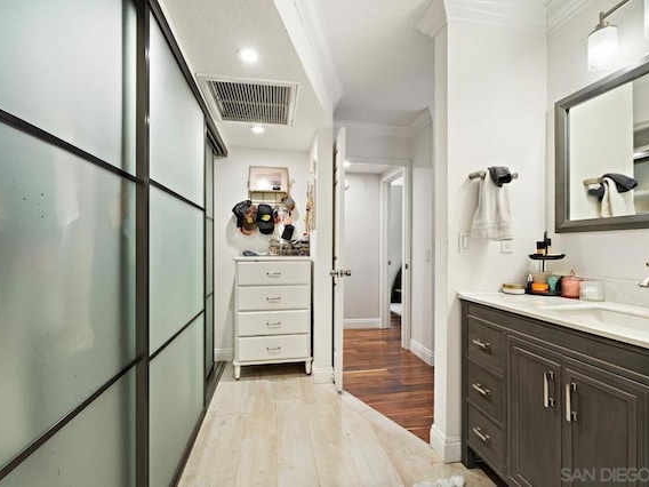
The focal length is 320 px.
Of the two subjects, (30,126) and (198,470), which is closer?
(30,126)

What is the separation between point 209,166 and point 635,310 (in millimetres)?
3047

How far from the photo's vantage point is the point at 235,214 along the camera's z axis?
3297mm

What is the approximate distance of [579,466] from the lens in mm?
1061

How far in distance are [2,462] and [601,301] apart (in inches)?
83.6

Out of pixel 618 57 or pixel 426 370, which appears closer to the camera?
pixel 618 57

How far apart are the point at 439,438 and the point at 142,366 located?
1.57 meters

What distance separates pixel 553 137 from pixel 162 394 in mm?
2430

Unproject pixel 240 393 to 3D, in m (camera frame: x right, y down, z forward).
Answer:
(-0.67, 1.20, 2.58)

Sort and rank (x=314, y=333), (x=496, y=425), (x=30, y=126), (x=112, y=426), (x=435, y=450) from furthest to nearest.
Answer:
(x=314, y=333)
(x=435, y=450)
(x=496, y=425)
(x=112, y=426)
(x=30, y=126)

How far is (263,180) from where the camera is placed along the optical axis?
3.35 metres

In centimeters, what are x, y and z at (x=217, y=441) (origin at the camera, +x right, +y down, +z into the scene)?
(-64, 119, 195)

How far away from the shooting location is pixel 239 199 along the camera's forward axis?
336 centimetres

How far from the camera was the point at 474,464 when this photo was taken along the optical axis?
5.53 ft

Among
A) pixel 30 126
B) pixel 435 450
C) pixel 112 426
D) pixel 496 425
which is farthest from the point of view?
pixel 435 450

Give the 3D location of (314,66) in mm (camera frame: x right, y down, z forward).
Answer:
(-62, -1164, 2123)

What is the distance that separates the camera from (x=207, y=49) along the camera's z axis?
169 centimetres

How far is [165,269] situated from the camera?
1483 mm

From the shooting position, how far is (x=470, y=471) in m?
1.65

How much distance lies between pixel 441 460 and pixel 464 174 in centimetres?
157

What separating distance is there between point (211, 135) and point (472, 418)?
269cm

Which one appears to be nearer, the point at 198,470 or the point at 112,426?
the point at 112,426

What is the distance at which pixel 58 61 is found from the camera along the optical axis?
30.4 inches
